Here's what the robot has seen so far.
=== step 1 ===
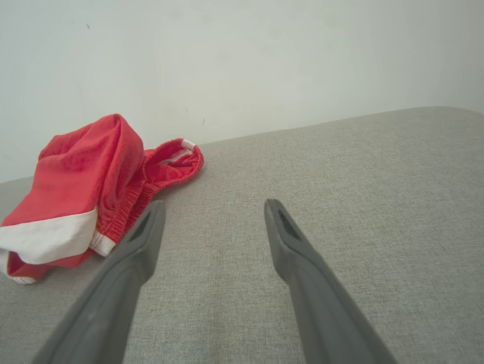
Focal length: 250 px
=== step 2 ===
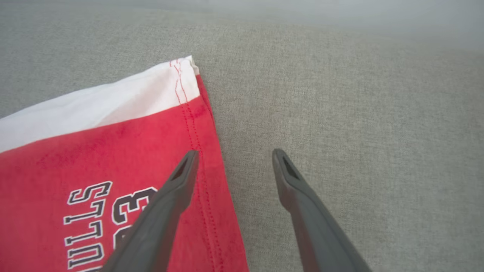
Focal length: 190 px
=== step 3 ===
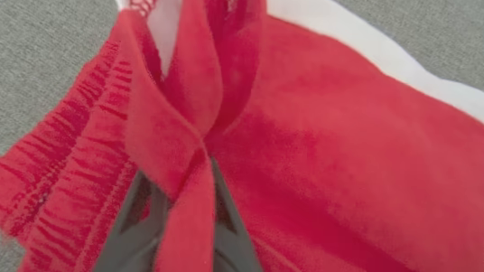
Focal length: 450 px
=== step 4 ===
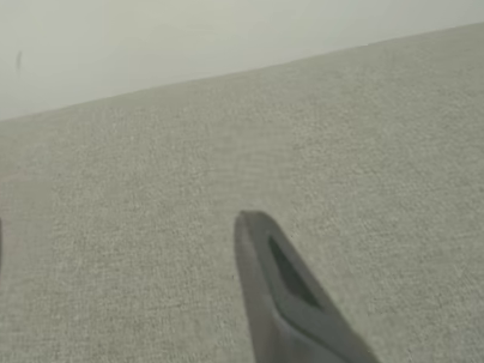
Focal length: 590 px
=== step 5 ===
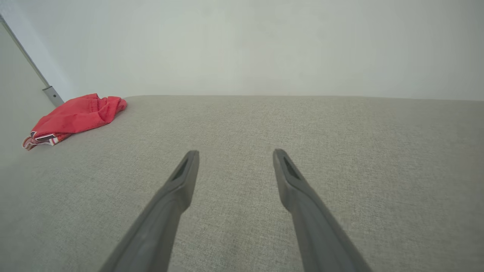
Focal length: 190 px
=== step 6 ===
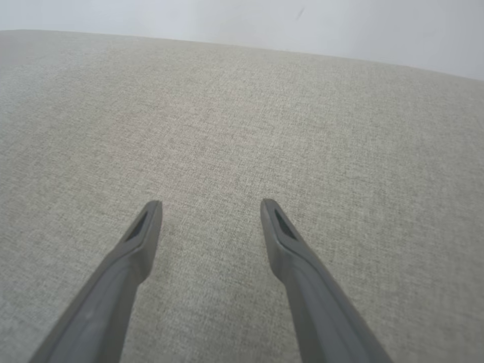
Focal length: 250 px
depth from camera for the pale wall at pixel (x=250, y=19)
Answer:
428 millimetres.
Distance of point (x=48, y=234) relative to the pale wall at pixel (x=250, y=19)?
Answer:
446 millimetres.
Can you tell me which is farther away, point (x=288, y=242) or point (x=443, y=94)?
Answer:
Point (x=443, y=94).
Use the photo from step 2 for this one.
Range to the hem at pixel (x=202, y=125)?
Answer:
145 millimetres.
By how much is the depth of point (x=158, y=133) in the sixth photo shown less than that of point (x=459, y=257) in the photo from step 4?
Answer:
82 millimetres.
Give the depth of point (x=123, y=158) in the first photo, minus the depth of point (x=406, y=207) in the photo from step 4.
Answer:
-67 millimetres.
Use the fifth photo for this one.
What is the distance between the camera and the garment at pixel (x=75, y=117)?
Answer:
400 millimetres.
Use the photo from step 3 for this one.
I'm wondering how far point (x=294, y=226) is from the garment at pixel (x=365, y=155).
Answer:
28 millimetres.
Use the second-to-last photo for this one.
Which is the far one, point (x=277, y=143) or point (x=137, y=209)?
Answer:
Point (x=277, y=143).
